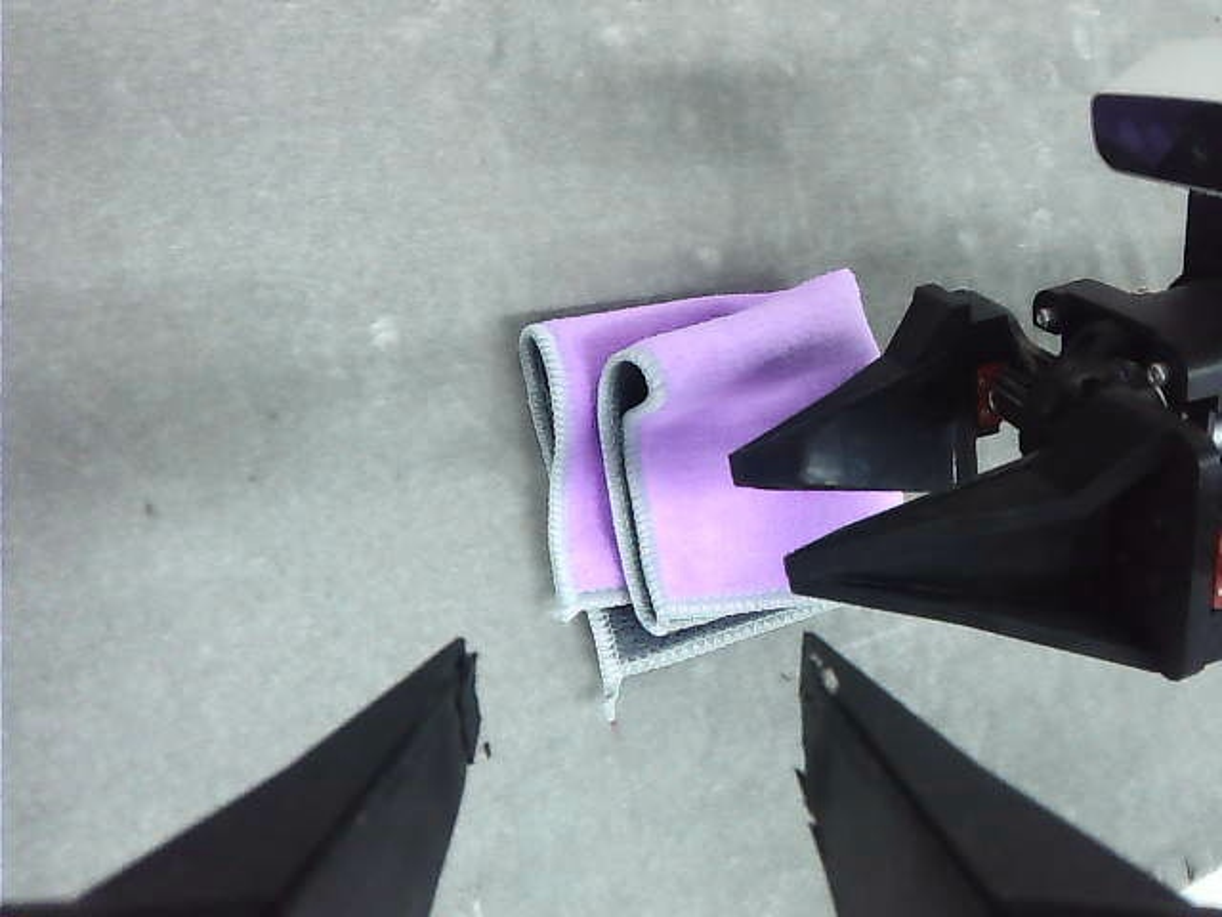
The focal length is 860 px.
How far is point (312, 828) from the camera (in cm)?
7.8
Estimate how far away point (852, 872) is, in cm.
10.0
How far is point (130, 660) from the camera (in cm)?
24.8
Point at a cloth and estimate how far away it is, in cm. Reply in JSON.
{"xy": [646, 392], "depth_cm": 28.6}
